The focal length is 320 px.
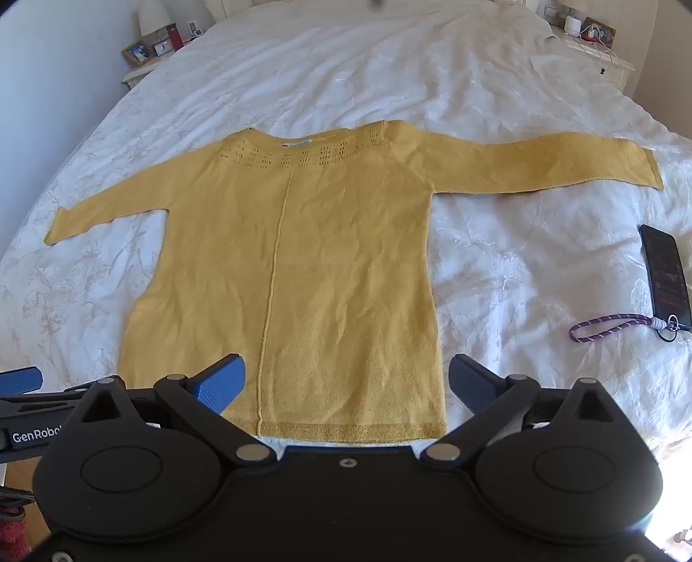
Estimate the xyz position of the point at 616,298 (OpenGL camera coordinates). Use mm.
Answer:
(316, -15, -288)

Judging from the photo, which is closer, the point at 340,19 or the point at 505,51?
the point at 505,51

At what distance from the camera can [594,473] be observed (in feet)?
0.133

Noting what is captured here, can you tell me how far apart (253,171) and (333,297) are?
28.0 cm

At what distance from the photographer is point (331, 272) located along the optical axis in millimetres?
395

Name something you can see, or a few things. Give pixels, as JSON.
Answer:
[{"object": "black phone", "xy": [664, 276]}]

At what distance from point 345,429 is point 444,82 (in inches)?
28.49

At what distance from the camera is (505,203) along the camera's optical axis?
1.377ft

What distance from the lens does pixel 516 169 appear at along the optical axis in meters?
0.426

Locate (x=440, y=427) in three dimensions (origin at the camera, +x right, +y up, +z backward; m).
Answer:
(0.093, -0.145, -0.301)

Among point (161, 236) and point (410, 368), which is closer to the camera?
point (410, 368)

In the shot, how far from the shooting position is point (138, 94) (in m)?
0.756

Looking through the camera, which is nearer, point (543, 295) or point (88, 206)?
point (543, 295)

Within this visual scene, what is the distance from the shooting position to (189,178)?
52.1 centimetres

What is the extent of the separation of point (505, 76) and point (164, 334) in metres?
0.907

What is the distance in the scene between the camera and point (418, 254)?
392 millimetres

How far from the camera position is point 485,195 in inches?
17.18

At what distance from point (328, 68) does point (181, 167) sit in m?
0.455
